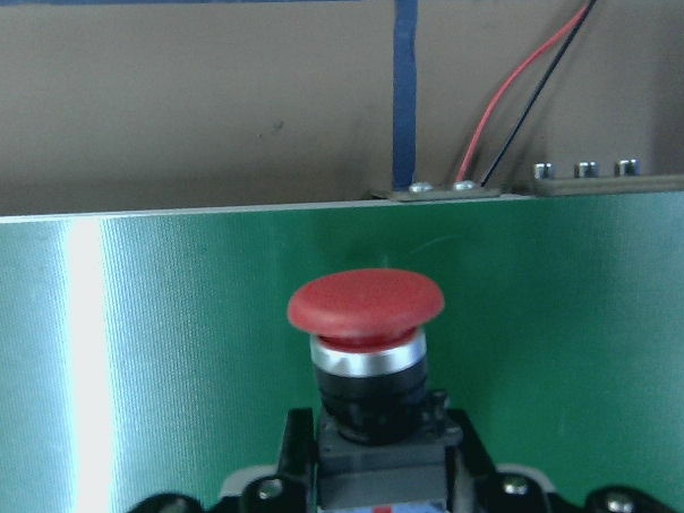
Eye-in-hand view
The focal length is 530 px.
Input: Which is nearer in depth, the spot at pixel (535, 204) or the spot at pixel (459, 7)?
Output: The spot at pixel (535, 204)
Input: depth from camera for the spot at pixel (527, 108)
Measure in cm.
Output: Approx. 22.9 cm
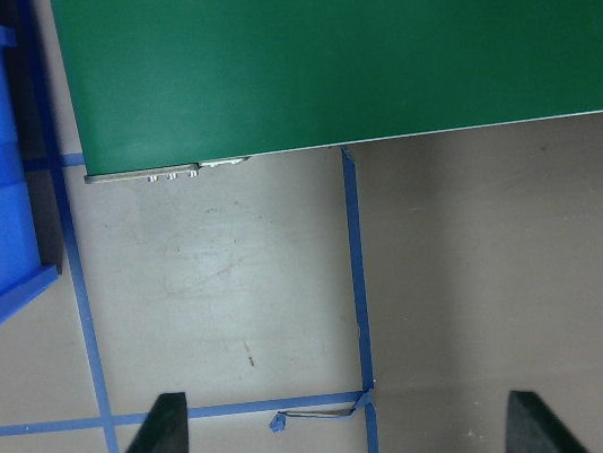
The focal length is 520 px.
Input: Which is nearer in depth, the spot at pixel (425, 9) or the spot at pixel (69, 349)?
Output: The spot at pixel (425, 9)
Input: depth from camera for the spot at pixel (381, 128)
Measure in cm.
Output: Approx. 35.3 cm
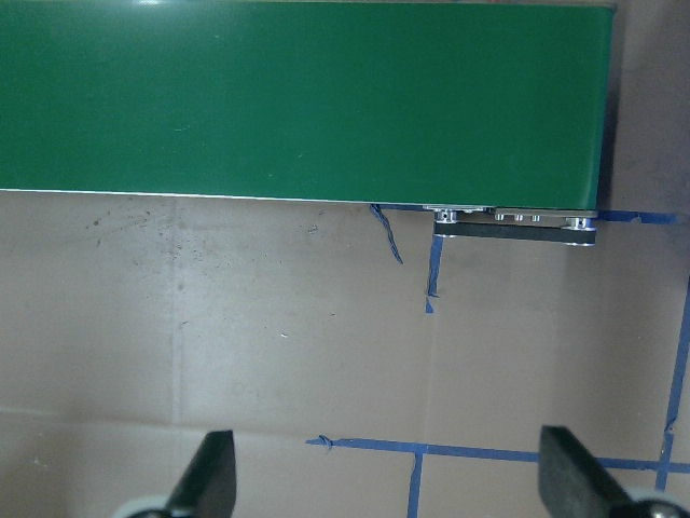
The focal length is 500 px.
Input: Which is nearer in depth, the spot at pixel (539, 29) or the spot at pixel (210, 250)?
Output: The spot at pixel (539, 29)
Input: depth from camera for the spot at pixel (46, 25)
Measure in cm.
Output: Approx. 39.7 cm
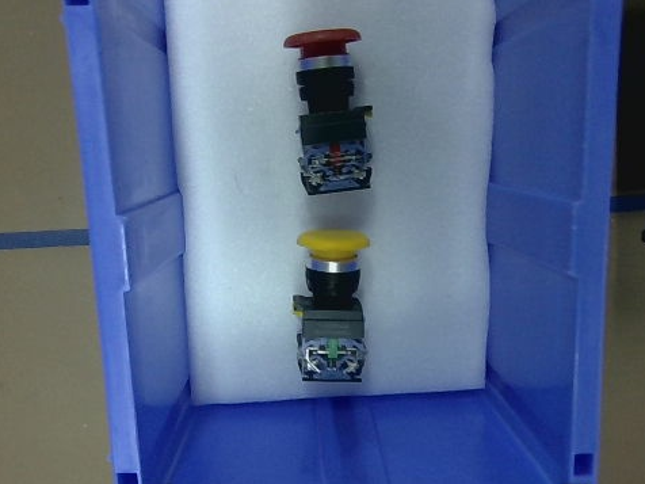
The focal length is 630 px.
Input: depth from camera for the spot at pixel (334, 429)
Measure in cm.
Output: Approx. 32.9 cm
